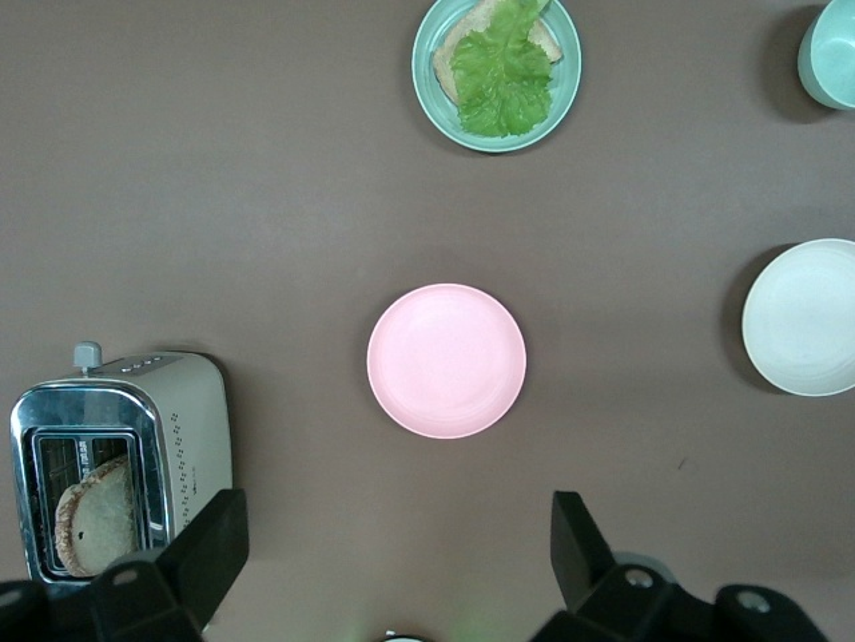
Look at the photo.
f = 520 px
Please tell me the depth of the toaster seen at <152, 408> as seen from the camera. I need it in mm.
~511 mm

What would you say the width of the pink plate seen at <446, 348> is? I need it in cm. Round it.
~20 cm

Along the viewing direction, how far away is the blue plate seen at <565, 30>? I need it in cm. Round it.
~60 cm

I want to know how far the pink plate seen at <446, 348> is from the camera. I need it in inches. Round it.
~26 in

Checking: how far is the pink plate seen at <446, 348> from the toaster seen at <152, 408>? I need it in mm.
~340 mm

